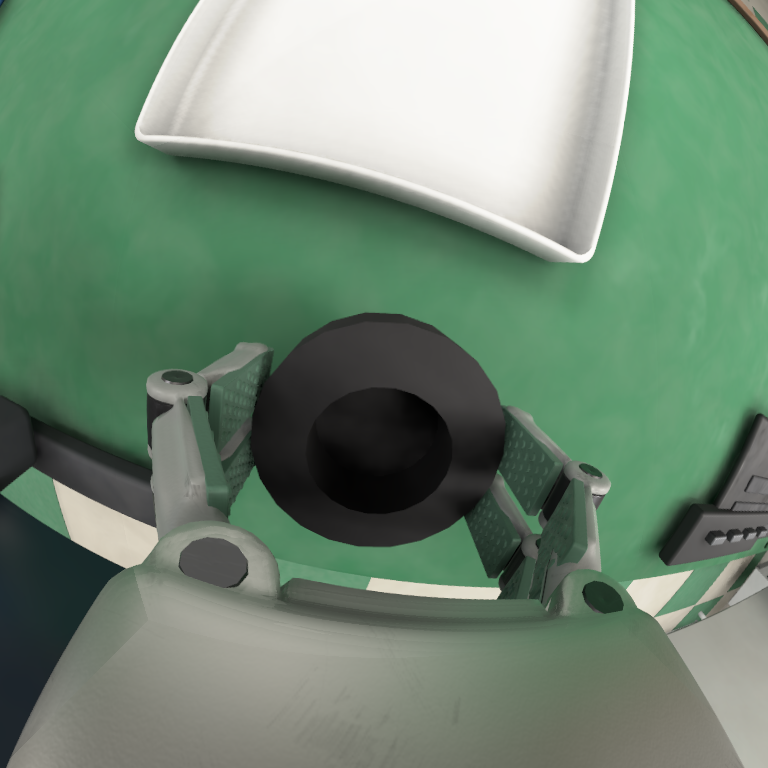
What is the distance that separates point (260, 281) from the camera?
173 mm

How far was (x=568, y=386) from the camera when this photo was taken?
20.0cm

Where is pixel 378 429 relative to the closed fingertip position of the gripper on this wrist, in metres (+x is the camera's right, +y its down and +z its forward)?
(0.001, -0.005, 0.013)

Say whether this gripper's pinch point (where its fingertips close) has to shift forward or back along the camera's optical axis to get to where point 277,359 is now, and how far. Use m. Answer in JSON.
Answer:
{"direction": "forward", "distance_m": 0.060}

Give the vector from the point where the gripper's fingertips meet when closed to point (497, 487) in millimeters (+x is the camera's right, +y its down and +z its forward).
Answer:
(48, 18, 2)

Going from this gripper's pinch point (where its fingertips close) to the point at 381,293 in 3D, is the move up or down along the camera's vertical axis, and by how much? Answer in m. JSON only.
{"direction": "up", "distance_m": 0.071}

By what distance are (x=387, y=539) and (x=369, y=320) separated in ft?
0.278

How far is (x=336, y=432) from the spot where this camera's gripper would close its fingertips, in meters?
0.021

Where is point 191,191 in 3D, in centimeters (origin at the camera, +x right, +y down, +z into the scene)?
(-10.7, -10.7, 15.3)

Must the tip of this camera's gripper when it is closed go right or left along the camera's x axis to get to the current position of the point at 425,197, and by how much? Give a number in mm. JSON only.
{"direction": "right", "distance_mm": 21}

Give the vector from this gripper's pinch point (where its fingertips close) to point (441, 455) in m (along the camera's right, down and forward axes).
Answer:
(0.025, 0.004, 0.002)

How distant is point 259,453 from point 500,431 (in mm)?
84

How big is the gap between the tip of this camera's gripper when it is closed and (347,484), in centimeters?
2.2

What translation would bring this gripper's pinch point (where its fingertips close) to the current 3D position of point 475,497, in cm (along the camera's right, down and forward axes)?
(3.8, 2.0, -0.2)

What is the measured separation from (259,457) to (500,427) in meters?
0.085

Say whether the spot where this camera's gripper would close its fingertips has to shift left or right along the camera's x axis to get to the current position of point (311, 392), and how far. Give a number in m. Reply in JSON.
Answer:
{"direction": "left", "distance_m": 0.020}

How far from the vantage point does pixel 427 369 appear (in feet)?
0.351

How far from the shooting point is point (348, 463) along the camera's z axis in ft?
0.476

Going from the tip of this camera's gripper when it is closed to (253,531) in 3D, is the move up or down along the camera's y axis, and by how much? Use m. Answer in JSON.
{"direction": "down", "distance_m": 0.084}

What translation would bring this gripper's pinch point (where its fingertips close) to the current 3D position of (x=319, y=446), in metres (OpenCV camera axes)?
(-0.023, 0.002, 0.010)
